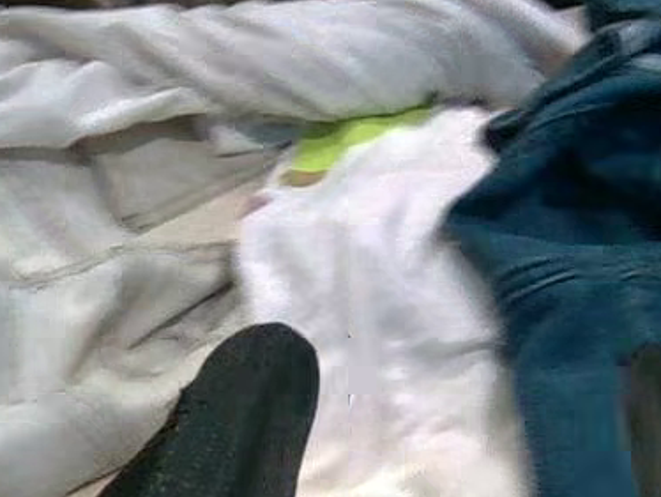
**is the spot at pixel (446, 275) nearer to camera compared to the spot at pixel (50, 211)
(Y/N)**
Y

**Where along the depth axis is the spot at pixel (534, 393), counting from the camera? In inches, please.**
7.9

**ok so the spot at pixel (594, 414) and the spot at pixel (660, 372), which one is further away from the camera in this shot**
spot at pixel (594, 414)

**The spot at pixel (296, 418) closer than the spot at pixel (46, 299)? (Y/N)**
Y

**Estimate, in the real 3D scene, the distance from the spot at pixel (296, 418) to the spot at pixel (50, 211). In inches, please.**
11.0

